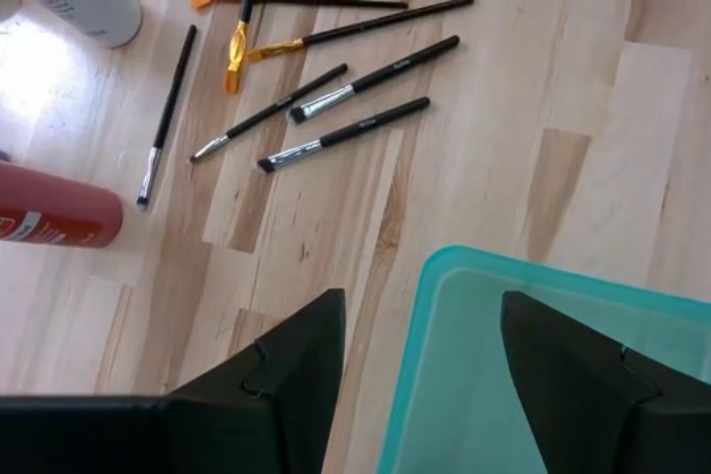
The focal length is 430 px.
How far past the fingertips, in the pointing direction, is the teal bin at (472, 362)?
14.2 centimeters
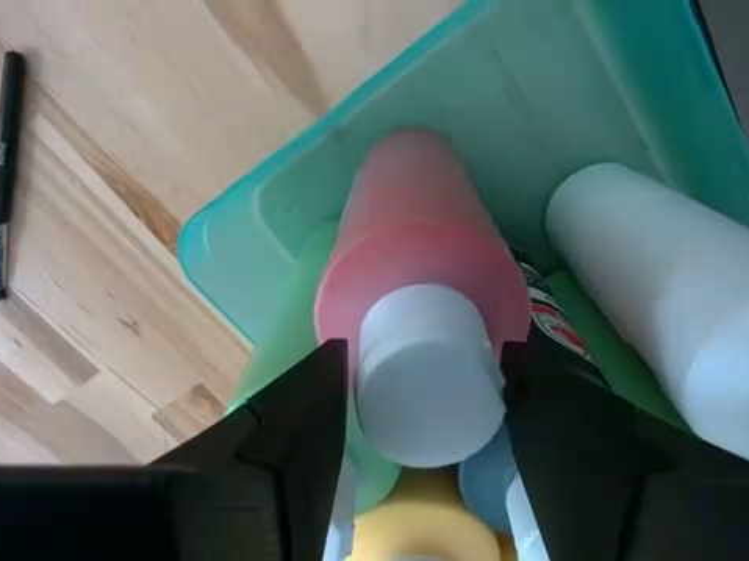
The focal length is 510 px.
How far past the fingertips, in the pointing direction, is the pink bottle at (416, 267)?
0.5 centimeters
